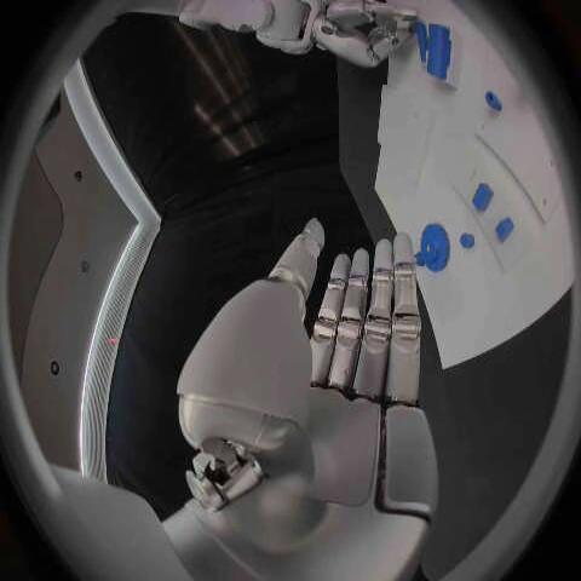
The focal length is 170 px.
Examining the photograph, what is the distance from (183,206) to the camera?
137.9 cm

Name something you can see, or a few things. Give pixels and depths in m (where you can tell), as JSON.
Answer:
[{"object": "board", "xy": [533, 283]}, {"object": "disc", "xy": [433, 249], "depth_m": 0.158}]

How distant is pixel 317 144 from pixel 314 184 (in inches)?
13.50

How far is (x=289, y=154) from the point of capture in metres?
1.19

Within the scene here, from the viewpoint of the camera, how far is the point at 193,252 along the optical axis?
1.10 metres

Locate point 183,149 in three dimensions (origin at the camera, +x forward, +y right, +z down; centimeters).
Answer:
(100.8, -92.1, -95.3)

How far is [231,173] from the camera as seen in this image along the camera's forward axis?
1285mm

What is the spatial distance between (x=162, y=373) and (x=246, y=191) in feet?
4.00

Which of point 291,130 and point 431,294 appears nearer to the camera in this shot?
point 431,294

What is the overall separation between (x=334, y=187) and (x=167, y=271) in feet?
4.48

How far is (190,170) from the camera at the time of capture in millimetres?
1166

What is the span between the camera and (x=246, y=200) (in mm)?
1179

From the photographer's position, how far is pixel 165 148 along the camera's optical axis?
94.2 centimetres

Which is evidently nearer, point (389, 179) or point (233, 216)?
point (389, 179)

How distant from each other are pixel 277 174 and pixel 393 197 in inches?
46.25

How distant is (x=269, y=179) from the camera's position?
121.3 centimetres

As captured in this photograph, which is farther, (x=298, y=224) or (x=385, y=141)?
(x=298, y=224)

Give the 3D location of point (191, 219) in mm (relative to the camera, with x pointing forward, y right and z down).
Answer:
(1264, -905, -510)
